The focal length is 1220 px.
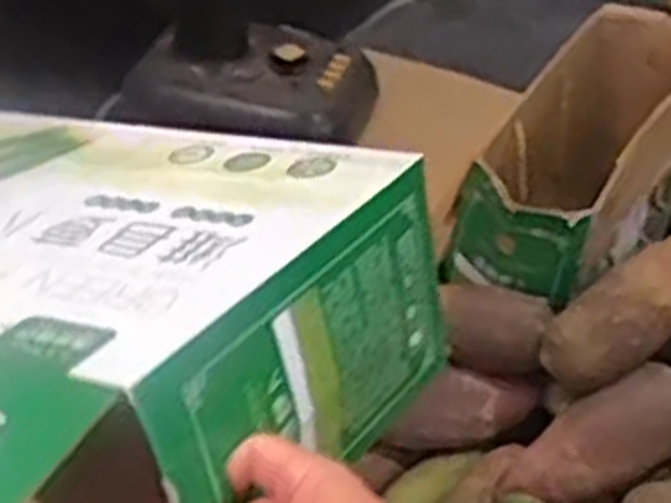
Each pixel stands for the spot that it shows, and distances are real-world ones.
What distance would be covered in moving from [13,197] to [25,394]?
235 millimetres

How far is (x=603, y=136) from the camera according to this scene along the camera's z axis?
134.5 cm

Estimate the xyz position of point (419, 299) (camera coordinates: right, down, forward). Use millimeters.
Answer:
(48, 28, 696)

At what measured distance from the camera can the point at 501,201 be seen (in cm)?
101.5

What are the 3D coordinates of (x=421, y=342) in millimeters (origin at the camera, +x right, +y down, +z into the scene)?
(49, 53, 700)

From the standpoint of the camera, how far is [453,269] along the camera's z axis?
1.10 m

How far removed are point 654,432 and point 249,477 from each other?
0.52 metres

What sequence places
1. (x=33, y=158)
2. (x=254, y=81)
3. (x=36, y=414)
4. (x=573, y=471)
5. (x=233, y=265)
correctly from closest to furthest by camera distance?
1. (x=36, y=414)
2. (x=233, y=265)
3. (x=33, y=158)
4. (x=573, y=471)
5. (x=254, y=81)

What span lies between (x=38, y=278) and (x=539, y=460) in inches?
19.68

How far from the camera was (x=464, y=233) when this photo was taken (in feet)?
3.51

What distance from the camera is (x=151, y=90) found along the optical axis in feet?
4.18

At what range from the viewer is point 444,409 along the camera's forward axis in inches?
41.42

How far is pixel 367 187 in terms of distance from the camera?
65.1 centimetres

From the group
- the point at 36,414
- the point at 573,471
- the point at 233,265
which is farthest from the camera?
the point at 573,471

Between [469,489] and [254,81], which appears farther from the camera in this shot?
[254,81]

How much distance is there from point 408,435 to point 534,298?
16.4cm

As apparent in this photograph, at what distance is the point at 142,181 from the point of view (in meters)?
0.71

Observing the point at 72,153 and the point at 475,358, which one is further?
the point at 475,358

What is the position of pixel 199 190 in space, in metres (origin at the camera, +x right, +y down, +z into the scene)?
(-0.076, -0.034, 0.685)

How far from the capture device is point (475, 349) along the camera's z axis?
41.27 inches

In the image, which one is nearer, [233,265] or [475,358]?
[233,265]

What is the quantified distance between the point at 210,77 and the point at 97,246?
64.9 centimetres

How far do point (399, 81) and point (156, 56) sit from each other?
262 mm
